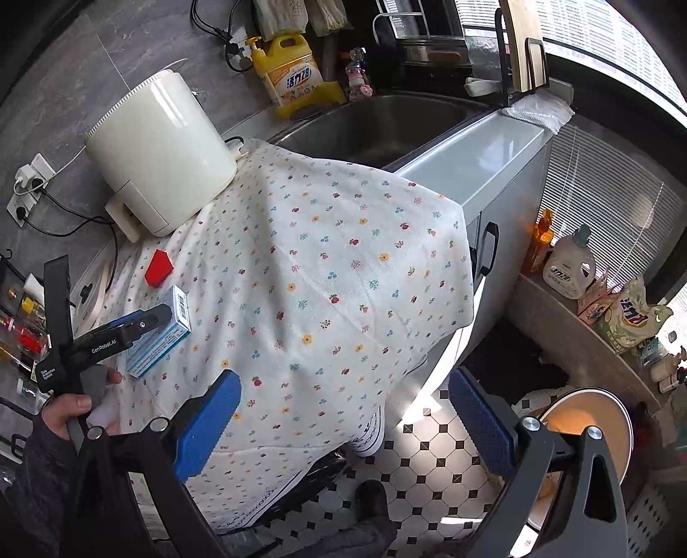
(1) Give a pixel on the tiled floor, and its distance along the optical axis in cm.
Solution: <430, 472>, 79.5 centimeters
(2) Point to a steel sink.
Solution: <378, 125>
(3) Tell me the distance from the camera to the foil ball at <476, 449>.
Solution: I'd need a view that shows the foil ball, and this one doesn't.
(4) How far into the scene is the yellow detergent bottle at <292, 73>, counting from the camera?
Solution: 44.4 centimeters.
